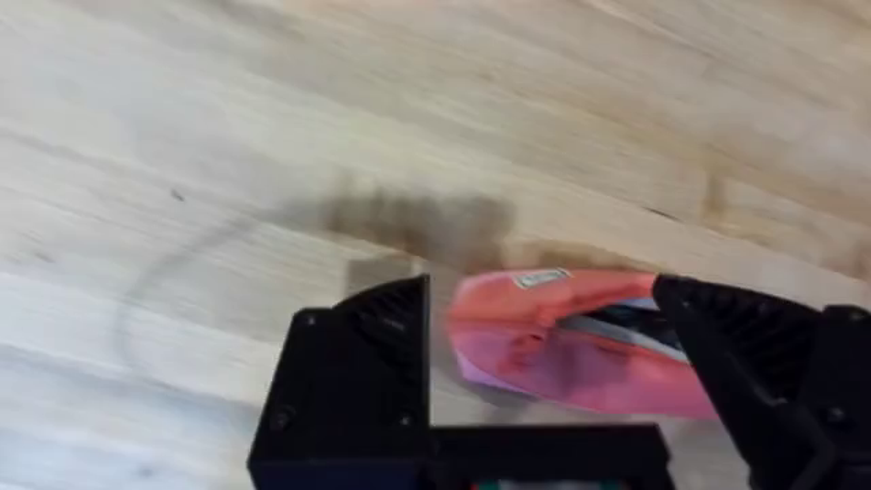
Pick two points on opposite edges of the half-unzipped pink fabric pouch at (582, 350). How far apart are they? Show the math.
Physical size ≈ 10.1 cm
Edges: (579, 407), (588, 269)
Apparent size = √((588 − 579)² + (407 − 269)²) = 138 px
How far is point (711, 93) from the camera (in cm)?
40.6
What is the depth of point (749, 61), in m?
0.41
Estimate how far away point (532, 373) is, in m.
0.33
